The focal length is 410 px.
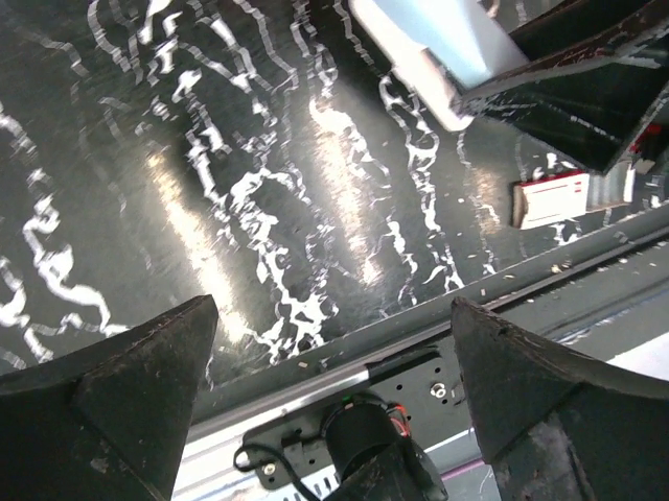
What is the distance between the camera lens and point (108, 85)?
255 millimetres

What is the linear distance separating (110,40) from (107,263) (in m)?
0.146

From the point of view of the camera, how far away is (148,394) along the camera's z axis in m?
0.098

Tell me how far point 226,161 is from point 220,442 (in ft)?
0.791

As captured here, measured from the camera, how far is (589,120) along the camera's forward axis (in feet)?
0.607

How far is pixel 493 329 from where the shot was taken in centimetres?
11.1

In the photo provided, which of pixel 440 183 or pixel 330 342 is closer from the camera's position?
pixel 440 183

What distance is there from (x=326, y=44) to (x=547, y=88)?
0.158 metres

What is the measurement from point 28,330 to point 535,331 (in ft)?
1.460

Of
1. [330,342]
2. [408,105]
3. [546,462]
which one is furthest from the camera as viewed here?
[330,342]

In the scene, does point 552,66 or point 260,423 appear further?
point 260,423

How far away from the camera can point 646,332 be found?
18.09 inches

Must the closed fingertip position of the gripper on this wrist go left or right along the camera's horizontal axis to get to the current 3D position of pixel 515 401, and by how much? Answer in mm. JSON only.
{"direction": "right", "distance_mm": 45}

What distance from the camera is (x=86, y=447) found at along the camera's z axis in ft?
0.243

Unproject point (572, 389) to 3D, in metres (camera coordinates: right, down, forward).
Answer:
(0.043, 0.025, 0.073)

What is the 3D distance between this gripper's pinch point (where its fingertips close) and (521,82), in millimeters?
140

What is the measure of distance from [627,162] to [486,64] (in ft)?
0.853

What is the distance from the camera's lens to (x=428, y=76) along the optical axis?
22.6cm

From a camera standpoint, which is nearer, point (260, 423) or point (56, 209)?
point (56, 209)

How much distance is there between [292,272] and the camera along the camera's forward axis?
0.328 m

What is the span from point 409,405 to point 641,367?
0.985 ft

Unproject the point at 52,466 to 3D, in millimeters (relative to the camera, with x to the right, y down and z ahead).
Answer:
(-47, 35, 66)

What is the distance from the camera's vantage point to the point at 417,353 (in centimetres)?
38.8

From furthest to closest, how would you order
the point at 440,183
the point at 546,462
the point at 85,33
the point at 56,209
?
1. the point at 440,183
2. the point at 56,209
3. the point at 85,33
4. the point at 546,462

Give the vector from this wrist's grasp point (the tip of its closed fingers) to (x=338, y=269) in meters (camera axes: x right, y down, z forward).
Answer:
(0.004, -0.007, 0.188)

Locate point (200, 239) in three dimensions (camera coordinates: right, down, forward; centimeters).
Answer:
(-10.0, -1.1, 30.0)

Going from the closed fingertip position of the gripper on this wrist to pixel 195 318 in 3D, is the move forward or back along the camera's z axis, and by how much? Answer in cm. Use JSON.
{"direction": "back", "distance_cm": 1.8}
